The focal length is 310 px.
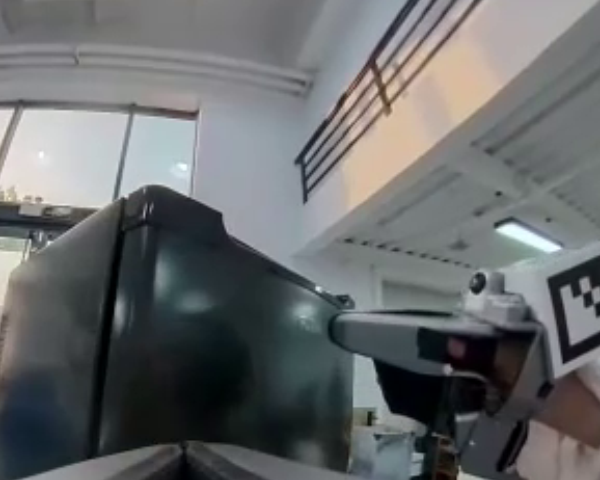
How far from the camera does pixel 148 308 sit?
0.563 feet

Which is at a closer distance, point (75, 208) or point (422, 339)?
point (422, 339)

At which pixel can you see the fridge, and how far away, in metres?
(146, 335), 0.166 metres

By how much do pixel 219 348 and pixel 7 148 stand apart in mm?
4723

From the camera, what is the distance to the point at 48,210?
9.168 ft

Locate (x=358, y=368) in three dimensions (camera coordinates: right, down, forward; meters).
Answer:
(0.735, 1.458, 3.598)

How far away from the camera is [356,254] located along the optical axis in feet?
13.182

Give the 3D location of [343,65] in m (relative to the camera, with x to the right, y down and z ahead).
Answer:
(0.561, -1.906, 3.475)

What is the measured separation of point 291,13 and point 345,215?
3.398 meters

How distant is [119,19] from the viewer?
12.371 ft

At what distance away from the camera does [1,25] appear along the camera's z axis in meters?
2.671

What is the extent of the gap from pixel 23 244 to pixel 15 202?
0.562m

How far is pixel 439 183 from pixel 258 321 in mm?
2834

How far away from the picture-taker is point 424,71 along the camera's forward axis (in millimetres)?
2202

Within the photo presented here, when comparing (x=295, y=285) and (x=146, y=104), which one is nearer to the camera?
(x=295, y=285)

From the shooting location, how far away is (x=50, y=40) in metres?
3.195

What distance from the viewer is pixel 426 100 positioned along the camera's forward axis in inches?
78.24

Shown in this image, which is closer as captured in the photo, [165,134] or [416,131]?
[416,131]
